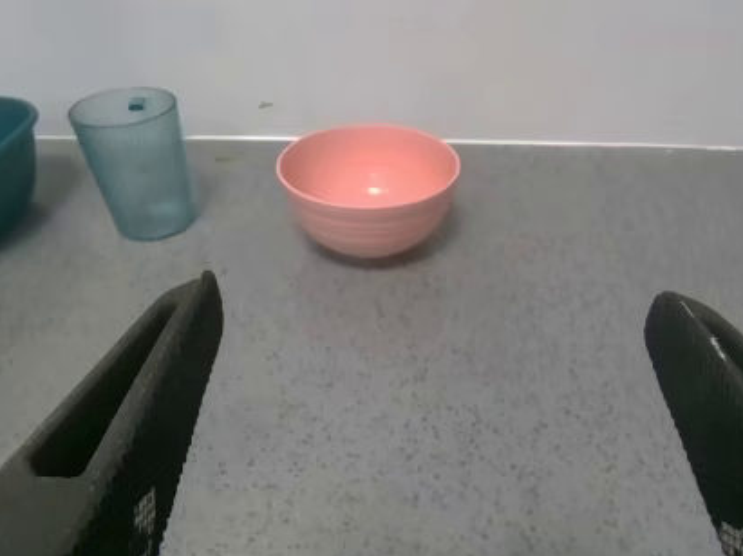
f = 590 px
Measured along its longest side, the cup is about 132 mm.
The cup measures 75 mm across.
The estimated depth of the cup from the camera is 494 mm.
